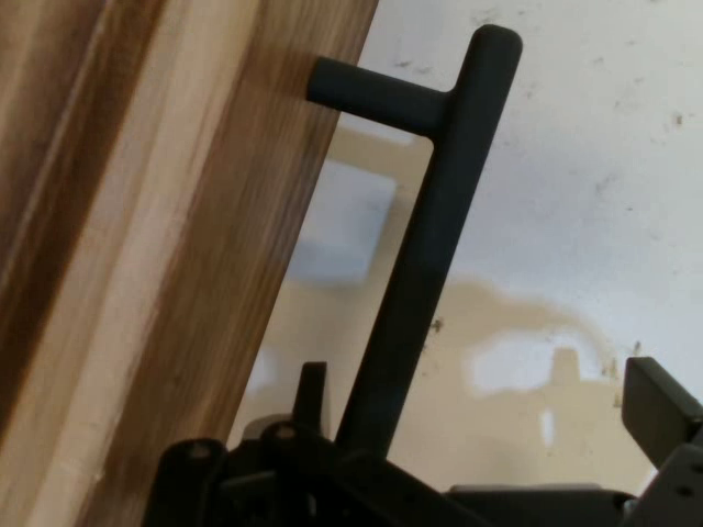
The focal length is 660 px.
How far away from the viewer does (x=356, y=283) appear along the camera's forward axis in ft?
0.846

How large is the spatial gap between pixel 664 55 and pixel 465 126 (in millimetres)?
124

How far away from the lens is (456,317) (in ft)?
0.826

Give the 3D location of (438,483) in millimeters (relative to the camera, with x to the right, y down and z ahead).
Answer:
(32, 82, 247)

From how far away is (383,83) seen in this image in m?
0.183

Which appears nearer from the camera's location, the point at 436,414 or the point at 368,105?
the point at 368,105

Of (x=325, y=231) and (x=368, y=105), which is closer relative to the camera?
(x=368, y=105)

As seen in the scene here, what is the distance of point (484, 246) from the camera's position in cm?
25.3

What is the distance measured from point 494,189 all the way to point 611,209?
0.043 m

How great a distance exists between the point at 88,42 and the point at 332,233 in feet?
0.470

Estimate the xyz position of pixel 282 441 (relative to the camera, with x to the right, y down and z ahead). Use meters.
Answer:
(-0.013, 0.033, 0.121)

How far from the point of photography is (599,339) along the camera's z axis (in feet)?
0.800

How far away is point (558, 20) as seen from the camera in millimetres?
258

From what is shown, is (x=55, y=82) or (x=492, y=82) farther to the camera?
(x=492, y=82)

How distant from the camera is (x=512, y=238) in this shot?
25.2 cm

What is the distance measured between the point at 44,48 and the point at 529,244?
0.179 m

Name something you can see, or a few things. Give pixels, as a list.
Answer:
- black bar handle [434,232]

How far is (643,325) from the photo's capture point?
242 mm
